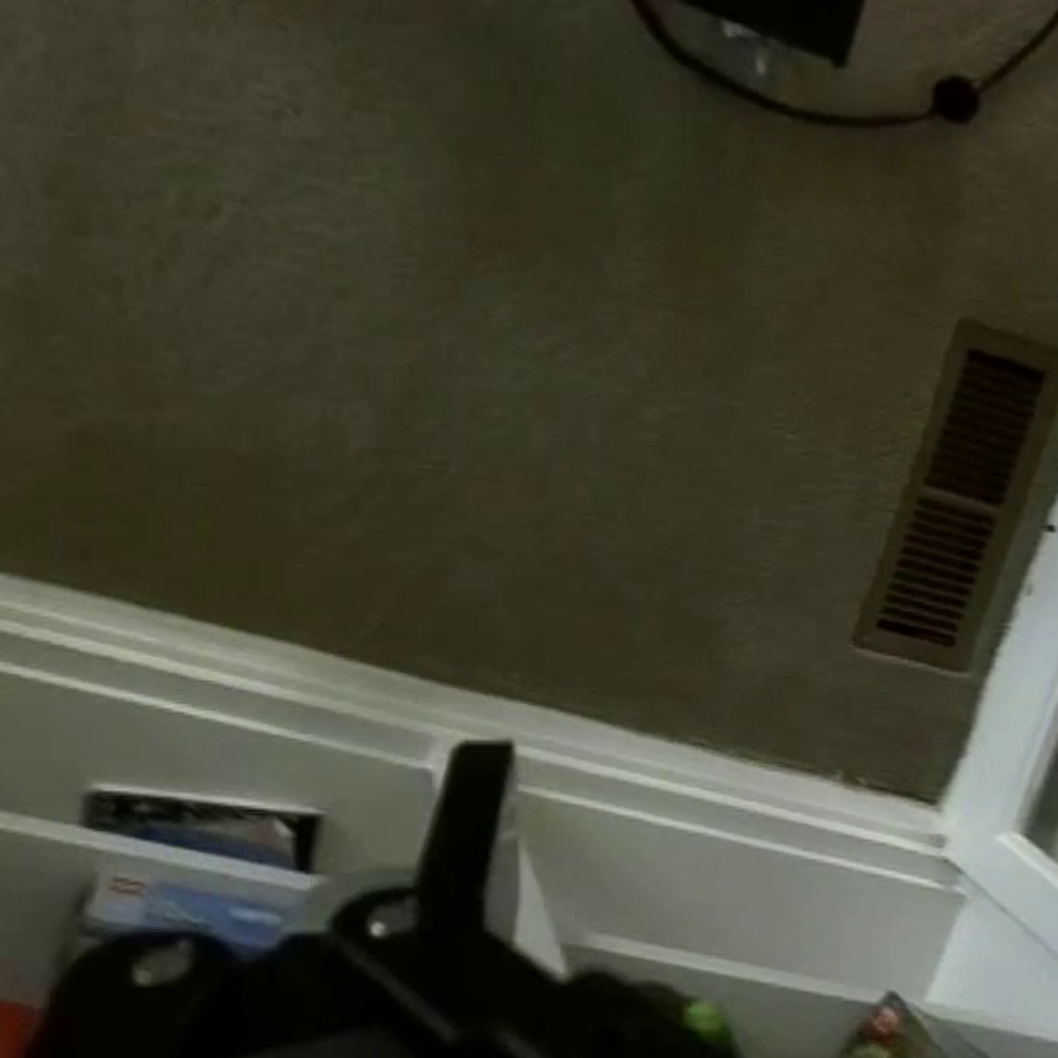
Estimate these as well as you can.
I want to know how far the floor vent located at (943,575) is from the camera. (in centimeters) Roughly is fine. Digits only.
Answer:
129
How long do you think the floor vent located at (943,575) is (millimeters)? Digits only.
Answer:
327
